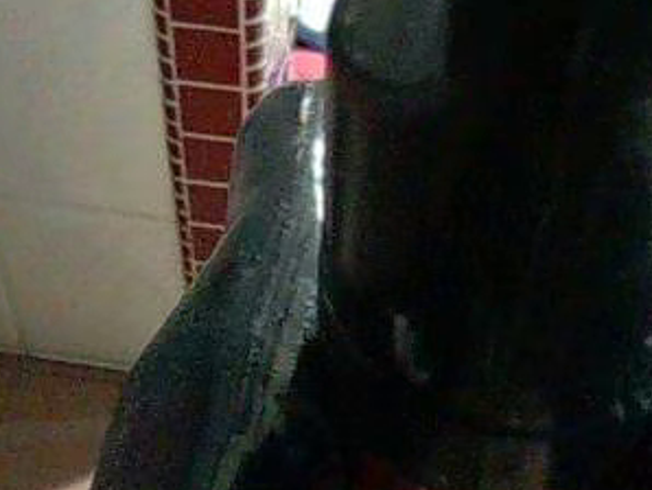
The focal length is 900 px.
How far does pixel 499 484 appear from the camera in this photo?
2.55 inches

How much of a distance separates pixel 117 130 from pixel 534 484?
602 mm

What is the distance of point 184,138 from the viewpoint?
24.58 inches

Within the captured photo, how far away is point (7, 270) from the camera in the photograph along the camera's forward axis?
31.82 inches

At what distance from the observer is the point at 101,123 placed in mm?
634

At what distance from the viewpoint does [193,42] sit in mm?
556

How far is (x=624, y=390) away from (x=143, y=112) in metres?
0.585

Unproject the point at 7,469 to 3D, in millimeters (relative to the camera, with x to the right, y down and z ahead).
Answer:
(-295, 206, 879)

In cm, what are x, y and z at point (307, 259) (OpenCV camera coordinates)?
(-0.1, 0.1, 6.9)

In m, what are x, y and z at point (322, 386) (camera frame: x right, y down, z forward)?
(0.000, 0.010, 0.065)

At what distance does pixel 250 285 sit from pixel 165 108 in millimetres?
560

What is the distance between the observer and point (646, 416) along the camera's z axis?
6.3cm

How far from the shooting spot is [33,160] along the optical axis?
0.681 metres

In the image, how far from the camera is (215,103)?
1.946ft

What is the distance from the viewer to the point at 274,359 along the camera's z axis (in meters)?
0.062
